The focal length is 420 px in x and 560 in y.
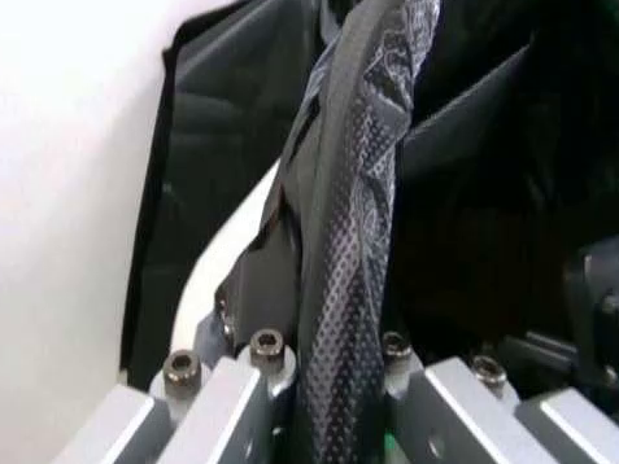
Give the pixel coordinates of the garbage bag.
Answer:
(354,227)

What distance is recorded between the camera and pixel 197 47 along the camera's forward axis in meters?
0.356

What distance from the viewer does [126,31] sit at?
0.366 metres

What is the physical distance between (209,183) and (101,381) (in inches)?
8.97

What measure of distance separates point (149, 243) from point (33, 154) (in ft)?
0.395

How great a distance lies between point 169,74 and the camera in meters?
0.375

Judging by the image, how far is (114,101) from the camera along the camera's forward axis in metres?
0.379

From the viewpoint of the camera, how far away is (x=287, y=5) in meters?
0.365

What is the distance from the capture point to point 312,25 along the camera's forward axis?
37.6 cm

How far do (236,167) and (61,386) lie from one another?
0.897 feet

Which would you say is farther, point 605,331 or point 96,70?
point 96,70

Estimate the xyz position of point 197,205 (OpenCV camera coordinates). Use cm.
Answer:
(-10.6, -1.9, 39.0)

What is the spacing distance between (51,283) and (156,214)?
5.11 inches

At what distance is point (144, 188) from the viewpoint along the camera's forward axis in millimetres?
404

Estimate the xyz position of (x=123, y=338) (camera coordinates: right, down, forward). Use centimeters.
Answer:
(-20.2, 8.7, 43.6)

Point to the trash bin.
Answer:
(229, 248)

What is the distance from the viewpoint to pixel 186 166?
37.7 cm

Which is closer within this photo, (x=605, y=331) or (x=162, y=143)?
(x=605, y=331)
